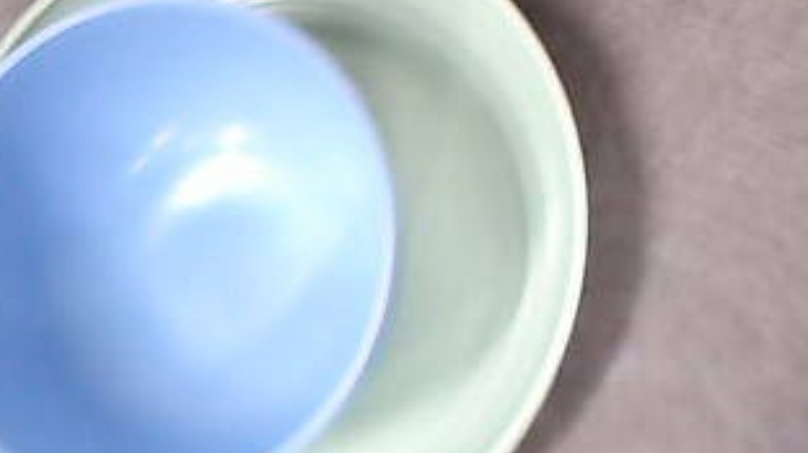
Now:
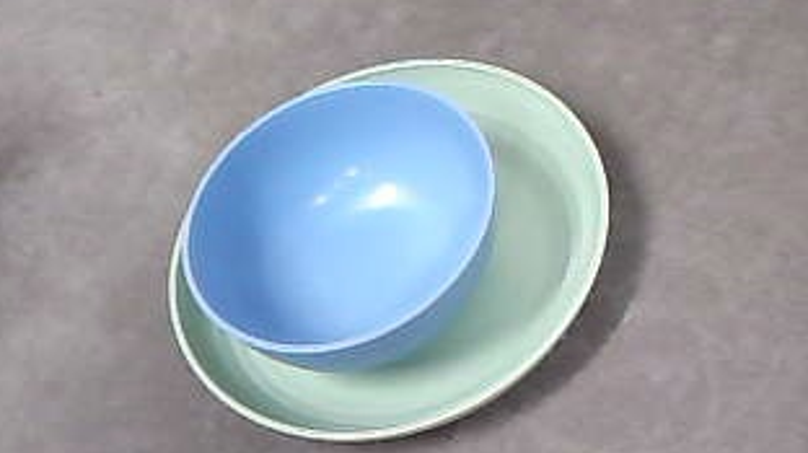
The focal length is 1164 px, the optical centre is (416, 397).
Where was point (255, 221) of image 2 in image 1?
[38, 207]
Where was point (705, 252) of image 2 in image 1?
[740, 267]
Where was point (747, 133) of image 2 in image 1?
out of view
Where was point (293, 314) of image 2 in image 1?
[117, 351]
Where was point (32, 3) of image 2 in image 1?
out of view
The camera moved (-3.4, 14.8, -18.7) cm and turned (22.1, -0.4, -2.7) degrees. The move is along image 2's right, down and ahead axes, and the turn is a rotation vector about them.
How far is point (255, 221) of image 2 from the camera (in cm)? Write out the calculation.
In image 1: (38, 207)
Lens distortion: small
With the camera's turn undone = (38, 207) rotated by (-22.1, 0.4, 2.7) degrees = (42, 644)
Shift in y = 644 − 221 = 423 px
Pixels from centre = 644 − 397 = 247 px
Depth = (focal length × move down − pixels from centre × move ahead) / shift = (1164 × 14.8 − 247 × (-18.7)) / 423 = (17227.2 − (-4618.9)) / 423 = 21846.1 / 423 = 51.6 cm
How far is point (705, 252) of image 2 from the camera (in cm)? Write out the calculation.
In image 1: (740, 267)
Lens distortion: small
With the camera's turn undone = (740, 267) rotated by (-22.1, 0.4, 2.7) degrees = (755, 741)
Shift in y = 741 − 252 = 489 px
Pixels from centre = 741 − 397 = 344 px
Depth = (focal length × move down − pixels from centre × move ahead) / shift = (1164 × 14.8 − 344 × (-18.7)) / 489 = (17227.2 − (-6432.8)) / 489 = 23660 / 489 = 48.4 cm
